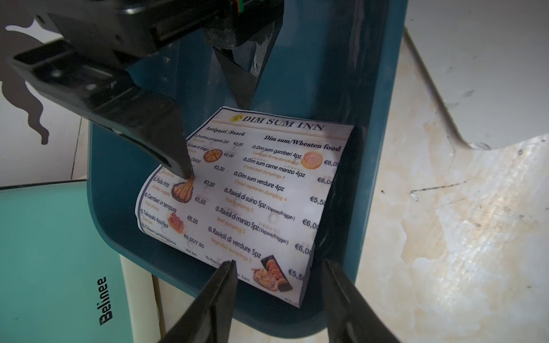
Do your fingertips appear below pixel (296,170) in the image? Yes.
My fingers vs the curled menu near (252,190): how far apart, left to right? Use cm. 1.6 cm left.
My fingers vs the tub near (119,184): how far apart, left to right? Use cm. 16.4 cm left.
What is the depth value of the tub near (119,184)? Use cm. 19.9 cm.
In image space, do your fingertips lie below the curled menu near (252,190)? Yes.
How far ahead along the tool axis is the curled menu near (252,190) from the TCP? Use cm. 4.3 cm.
